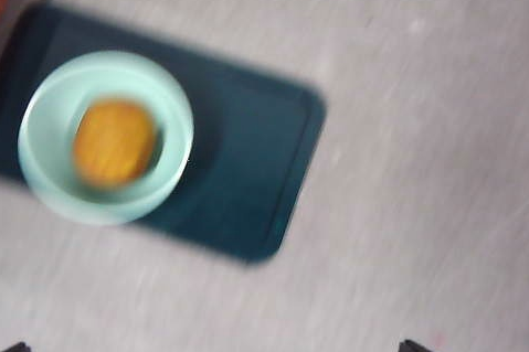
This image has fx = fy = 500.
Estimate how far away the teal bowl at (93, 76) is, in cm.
35.8
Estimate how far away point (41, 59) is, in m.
0.42
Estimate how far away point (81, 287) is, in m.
0.40
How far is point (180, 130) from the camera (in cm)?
36.8
